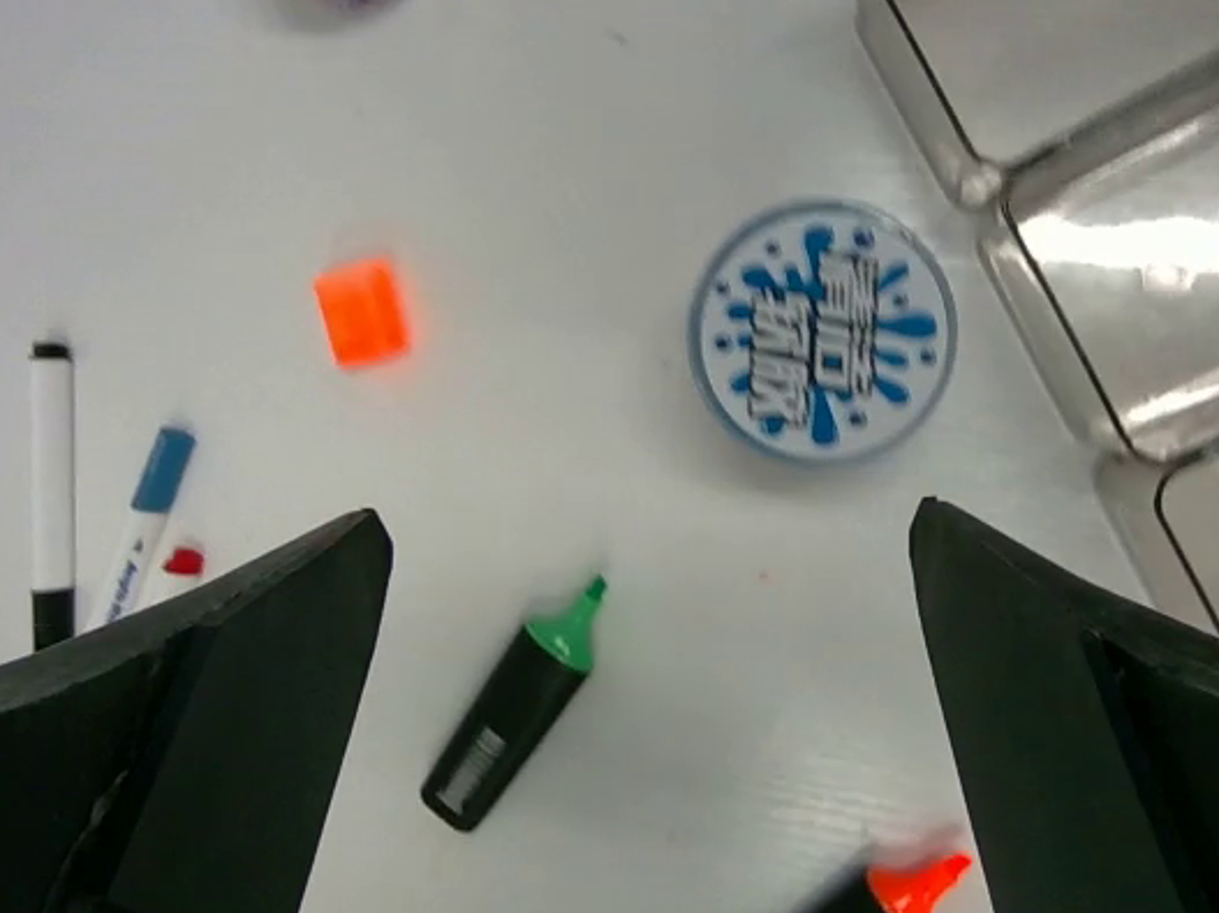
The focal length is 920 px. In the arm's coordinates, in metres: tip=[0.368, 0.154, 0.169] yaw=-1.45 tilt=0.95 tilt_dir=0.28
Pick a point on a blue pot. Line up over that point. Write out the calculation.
Blue pot: pixel (822, 329)
Where the gripper would land: (760, 494)
Offset right in the image ≈ 0.025 m
Offset up in the image ≈ 0.041 m
Image right, in the arm's axes = (cos(yaw), sin(yaw)) = (cos(-1.45), sin(-1.45)) = (0.121, -0.993)
Image up, in the arm's axes = (-sin(yaw), cos(yaw)) = (0.993, 0.121)
Move = offset right × image right + offset up × image up = 0.025 × (0.121, -0.993) + 0.041 × (0.993, 0.121) = (0.044, -0.020) m
Target = tip + move = (0.368, 0.154) + (0.044, -0.020) = (0.412, 0.134) m
Length of the move = √(0.044² + (-0.020)²) = 0.048 m
Lined up before the move (within 0.02 m)? 0.048 ≥ 0.02, so no
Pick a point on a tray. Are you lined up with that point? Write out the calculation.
Tray: pixel (1023, 21)
Where the gripper would land: (760, 494)
Offset right in the image ≈ 0.083 m
Offset up in the image ≈ 0.142 m
Image right, in the arm's axes = (cos(yaw), sin(yaw)) = (cos(-1.45), sin(-1.45)) = (0.121, -0.993)
Image up, in the arm's axes = (-sin(yaw), cos(yaw)) = (0.993, 0.121)
Move = offset right × image right + offset up × image up = 0.083 × (0.121, -0.993) + 0.142 × (0.993, 0.121) = (0.151, -0.065) m
Target = tip + move = (0.368, 0.154) + (0.151, -0.065) = (0.519, 0.089) m
Length of the move = √(0.151² + (-0.065)²) = 0.164 m
Lined up (within 0.02 m)? 0.164 ≥ 0.02, so no
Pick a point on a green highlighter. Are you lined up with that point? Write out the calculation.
Green highlighter: pixel (514, 703)
Where the gripper would land: (760, 494)
Offset right in the image ≈ -0.079 m
Offset up in the image ≈ -0.067 m
Image right, in the arm's axes = (cos(yaw), sin(yaw)) = (cos(-1.45), sin(-1.45)) = (0.121, -0.993)
Image up, in the arm's axes = (-sin(yaw), cos(yaw)) = (0.993, 0.121)
Move = offset right × image right + offset up × image up = -0.079 × (0.121, -0.993) + (-0.067) × (0.993, 0.121) = (-0.076, 0.070) m
Target = tip + move = (0.368, 0.154) + (-0.076, 0.070) = (0.292, 0.224) m
Length of the move = √((-0.076)² + 0.070²) = 0.103 m
Lined up (within 0.02 m)? 0.103 ≥ 0.02, so no
